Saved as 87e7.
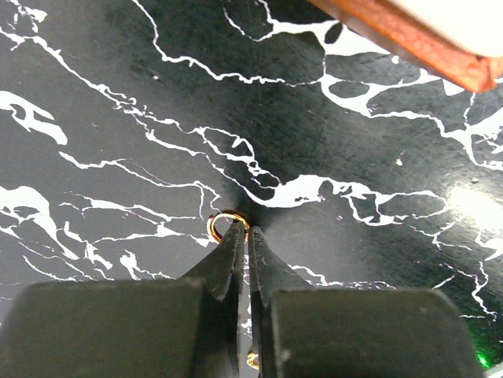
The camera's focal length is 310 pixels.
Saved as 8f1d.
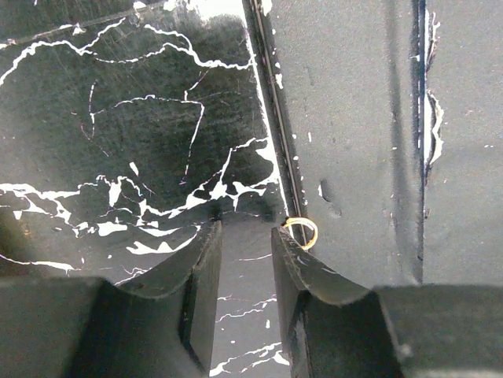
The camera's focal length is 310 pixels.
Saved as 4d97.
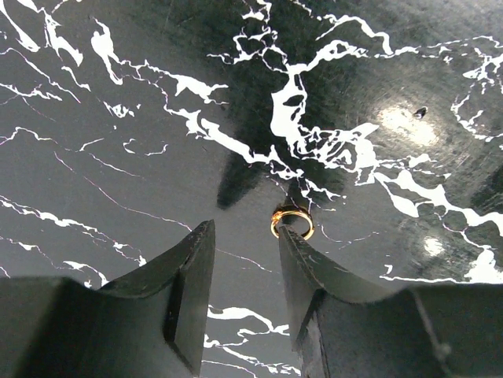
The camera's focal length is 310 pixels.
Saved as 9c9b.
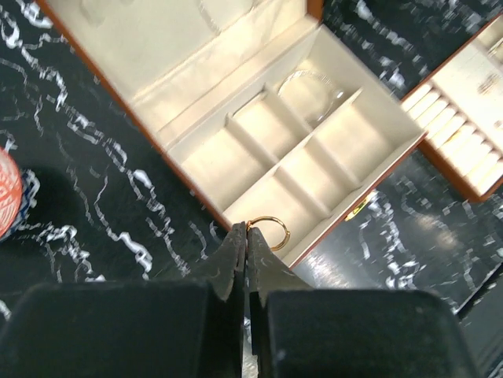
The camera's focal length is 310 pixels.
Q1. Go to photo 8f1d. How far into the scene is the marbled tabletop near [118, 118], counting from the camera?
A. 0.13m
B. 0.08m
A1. A

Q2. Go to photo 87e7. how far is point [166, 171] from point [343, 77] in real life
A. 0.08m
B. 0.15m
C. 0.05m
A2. A

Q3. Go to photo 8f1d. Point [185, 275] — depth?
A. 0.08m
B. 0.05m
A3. A

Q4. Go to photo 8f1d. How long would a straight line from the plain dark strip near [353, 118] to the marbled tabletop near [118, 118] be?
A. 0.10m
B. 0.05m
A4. A

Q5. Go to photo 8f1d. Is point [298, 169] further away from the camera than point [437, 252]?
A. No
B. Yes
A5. A

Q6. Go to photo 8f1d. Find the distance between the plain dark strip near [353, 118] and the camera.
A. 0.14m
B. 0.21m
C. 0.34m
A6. A

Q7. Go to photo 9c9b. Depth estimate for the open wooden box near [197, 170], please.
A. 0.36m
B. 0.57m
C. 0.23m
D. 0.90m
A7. A

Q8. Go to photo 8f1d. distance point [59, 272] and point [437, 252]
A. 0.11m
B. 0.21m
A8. B

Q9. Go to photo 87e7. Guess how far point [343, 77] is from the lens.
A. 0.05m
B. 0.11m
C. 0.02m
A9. B

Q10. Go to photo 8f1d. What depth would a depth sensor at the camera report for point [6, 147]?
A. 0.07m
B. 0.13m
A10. B

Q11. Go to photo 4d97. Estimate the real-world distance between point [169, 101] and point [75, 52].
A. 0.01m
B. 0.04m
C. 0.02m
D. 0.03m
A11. B

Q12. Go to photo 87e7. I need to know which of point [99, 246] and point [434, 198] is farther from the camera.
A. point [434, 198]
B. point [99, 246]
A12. B

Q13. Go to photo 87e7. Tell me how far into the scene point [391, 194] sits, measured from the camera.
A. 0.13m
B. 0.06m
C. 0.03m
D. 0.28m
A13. A

